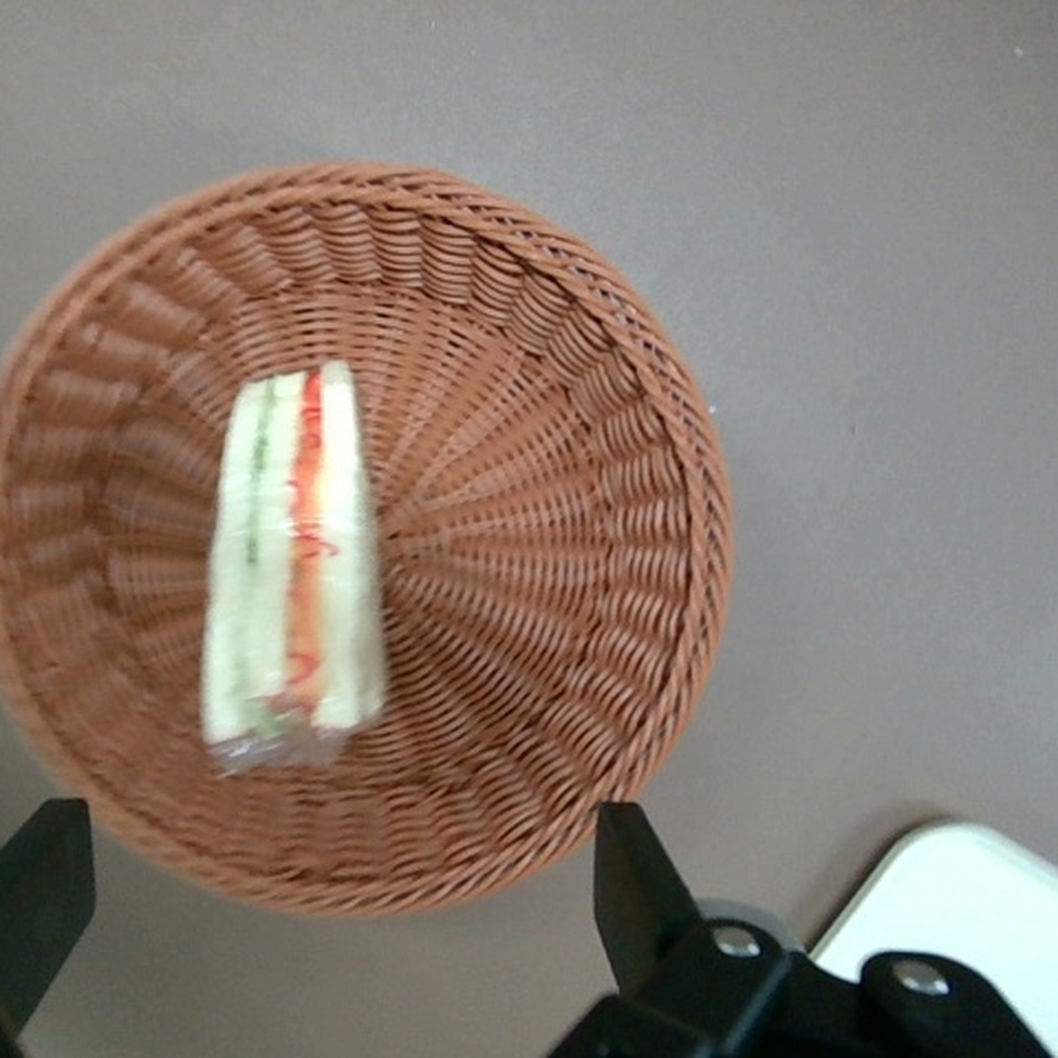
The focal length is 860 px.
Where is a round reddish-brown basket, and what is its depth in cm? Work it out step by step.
Pixel: (629, 441)
Endpoints: (347, 164), (347, 911)
Size in the image = 911 − 164 = 747 px
Physical size ≈ 28.9 cm
Depth = focal length × physical size ÷ size in the image = 860 × 28.9 ÷ 747 = 33.3 cm
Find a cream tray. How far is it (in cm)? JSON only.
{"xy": [992, 904], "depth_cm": 40.3}
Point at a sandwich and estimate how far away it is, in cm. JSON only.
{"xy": [296, 563], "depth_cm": 28.2}
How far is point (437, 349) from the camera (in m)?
0.35
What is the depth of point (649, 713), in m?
0.33
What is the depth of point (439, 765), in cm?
38.3
